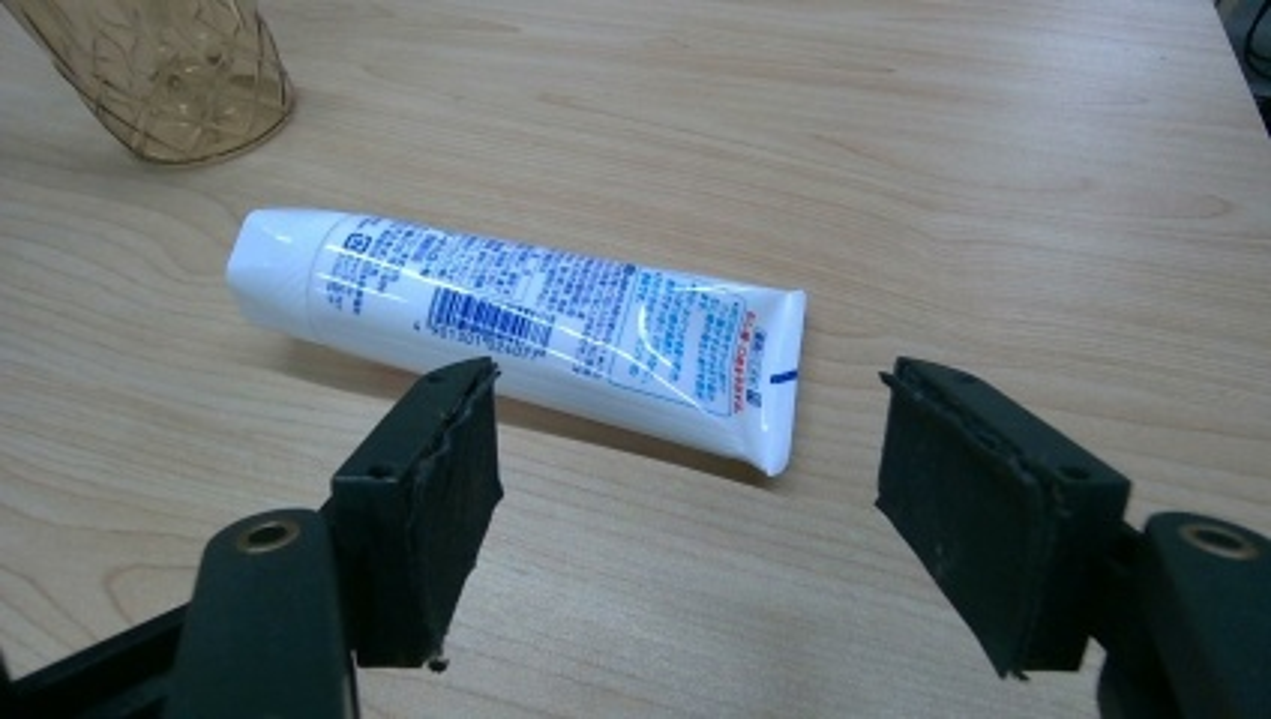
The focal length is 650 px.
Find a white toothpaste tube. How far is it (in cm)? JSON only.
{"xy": [526, 316], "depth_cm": 16.5}
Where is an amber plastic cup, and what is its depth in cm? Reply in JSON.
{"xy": [163, 73], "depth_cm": 23.4}
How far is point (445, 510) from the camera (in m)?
0.079
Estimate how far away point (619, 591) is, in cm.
15.0
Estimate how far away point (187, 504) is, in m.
0.168
